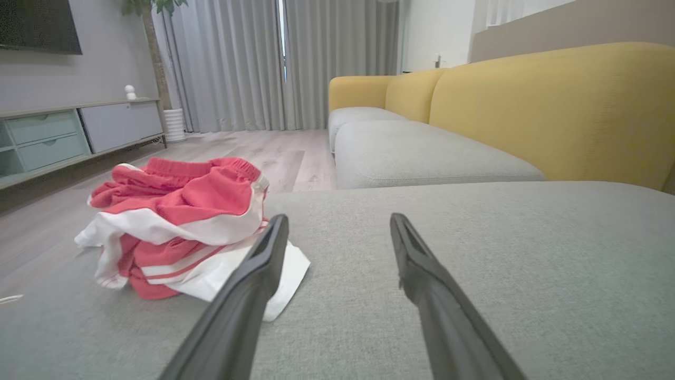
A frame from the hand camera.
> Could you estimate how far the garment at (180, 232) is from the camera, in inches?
8.4 inches
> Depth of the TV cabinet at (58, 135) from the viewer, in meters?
1.532 meters
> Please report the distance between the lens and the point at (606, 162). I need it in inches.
25.2 inches
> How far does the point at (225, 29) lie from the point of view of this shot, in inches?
127.4 inches
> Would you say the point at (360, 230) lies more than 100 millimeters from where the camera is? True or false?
true
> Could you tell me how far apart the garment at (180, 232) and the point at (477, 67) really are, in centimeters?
140.5 centimeters
